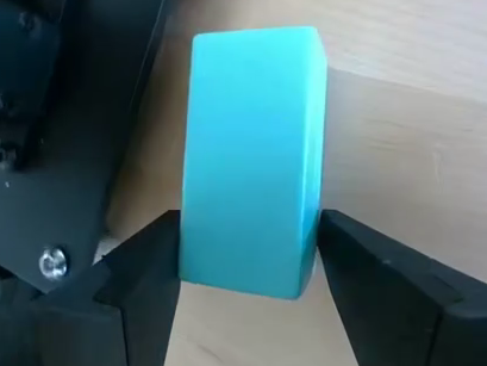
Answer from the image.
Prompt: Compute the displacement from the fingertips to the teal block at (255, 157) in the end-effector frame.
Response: right by 0.1 centimetres, up by 2.5 centimetres, back by 1.2 centimetres

